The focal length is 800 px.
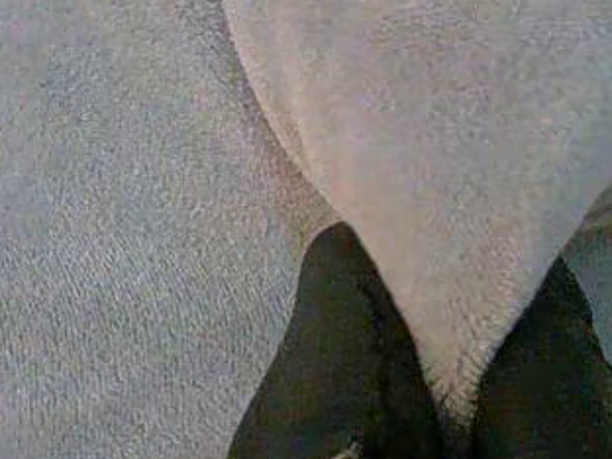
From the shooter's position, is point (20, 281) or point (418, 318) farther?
point (20, 281)

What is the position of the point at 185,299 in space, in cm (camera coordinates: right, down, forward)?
(-1.6, 0.9, 10.6)

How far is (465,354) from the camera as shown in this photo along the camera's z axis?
0.217 feet

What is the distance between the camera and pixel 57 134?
11.2 cm

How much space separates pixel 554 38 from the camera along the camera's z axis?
0.064 metres

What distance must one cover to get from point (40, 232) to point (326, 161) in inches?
1.85

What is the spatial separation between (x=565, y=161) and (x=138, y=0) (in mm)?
66

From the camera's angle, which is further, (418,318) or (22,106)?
(22,106)

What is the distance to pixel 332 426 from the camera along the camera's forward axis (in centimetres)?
6.3

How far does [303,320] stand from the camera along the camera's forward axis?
0.071 meters

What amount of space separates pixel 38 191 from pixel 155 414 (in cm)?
3.4

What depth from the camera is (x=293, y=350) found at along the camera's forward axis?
0.227 ft

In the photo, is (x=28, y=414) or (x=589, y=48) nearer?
(x=589, y=48)

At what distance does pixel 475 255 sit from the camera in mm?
66

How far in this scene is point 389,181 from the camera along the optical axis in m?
0.071

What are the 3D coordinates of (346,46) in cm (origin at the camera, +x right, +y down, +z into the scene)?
(0.4, -1.8, 8.0)

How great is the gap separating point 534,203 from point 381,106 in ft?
0.057

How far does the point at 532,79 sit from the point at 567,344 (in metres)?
0.022

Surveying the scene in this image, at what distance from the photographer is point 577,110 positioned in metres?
0.063

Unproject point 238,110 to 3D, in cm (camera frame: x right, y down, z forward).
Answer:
(-0.9, -1.5, 10.4)
